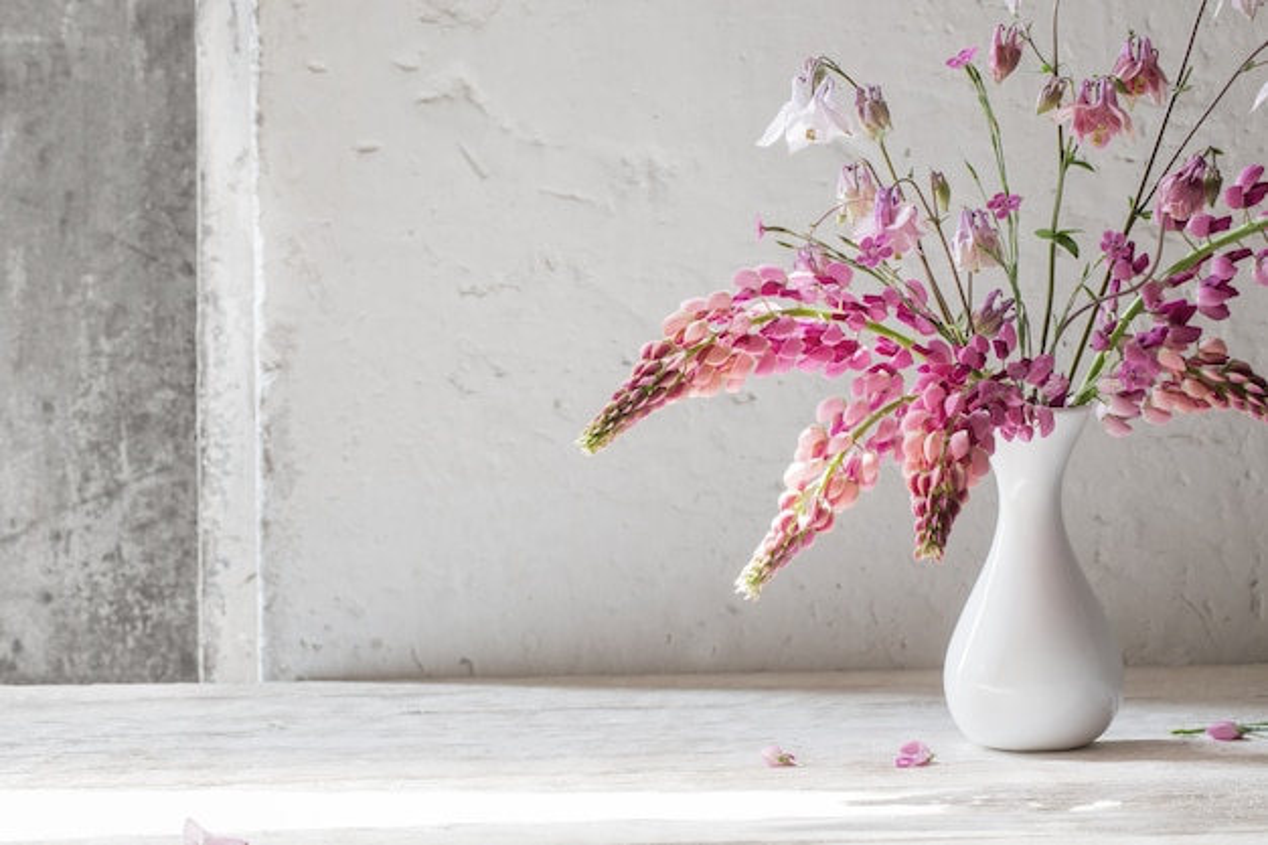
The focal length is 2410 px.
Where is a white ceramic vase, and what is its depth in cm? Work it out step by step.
Pixel: (1034, 619)
Opposite edges: (1029, 748), (1058, 412)
Size in the image = sqrt((1058 - 1029)^2 + (748 - 412)^2) = 337 px
Real size ≈ 19.5 cm
Depth = focal length * real size / size in the image = 2410 * 19.5 / 337 = 139.5 cm
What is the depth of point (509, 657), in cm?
169.1
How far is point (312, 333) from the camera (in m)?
1.671
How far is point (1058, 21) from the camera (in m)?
1.702
